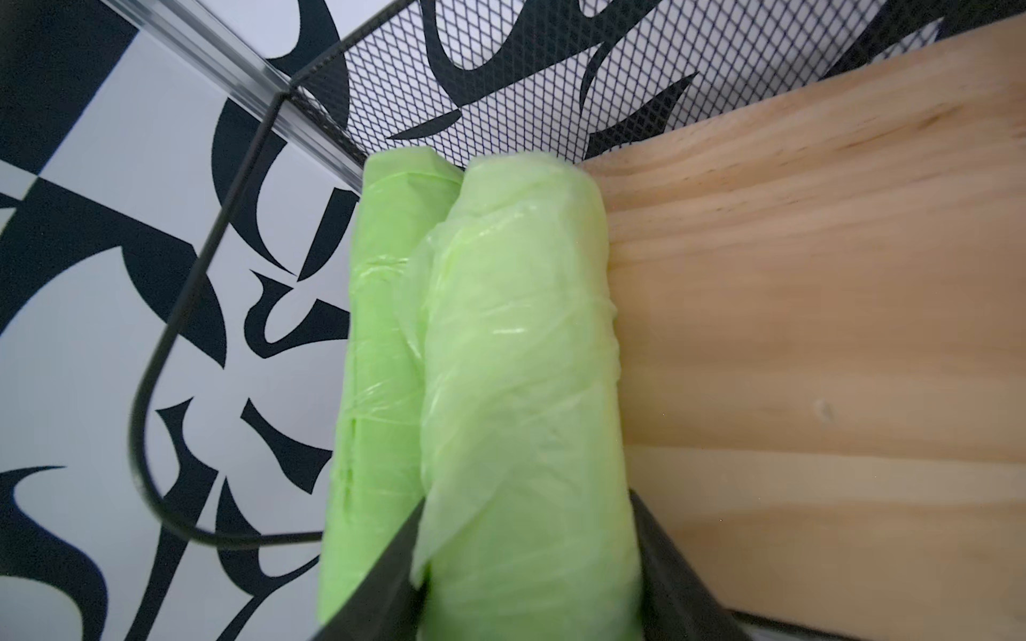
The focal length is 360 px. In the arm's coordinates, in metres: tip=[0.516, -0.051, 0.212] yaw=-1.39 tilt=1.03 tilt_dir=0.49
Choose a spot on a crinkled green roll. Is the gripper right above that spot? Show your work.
Crinkled green roll: at (411, 183)
Spot straight below the gripper: (523, 511)
Gap right in the image ≈ -0.038 m
Gap up in the image ≈ 0.110 m
Image right, in the arm's axes = (cos(yaw), sin(yaw)) = (cos(-1.39), sin(-1.39)) = (0.180, -0.984)
Image up, in the arm's axes = (-sin(yaw), cos(yaw)) = (0.984, 0.180)
Move = gap right × image right + gap up × image up = -0.038 × (0.180, -0.984) + 0.110 × (0.984, 0.180) = (0.101, 0.057) m
Target = tip + move = (0.516, -0.051) + (0.101, 0.057) = (0.617, 0.006) m
Length of the move = √(0.101² + 0.057²) = 0.116 m
Lined up (within 0.02 m)? 0.116 ≥ 0.02, so no
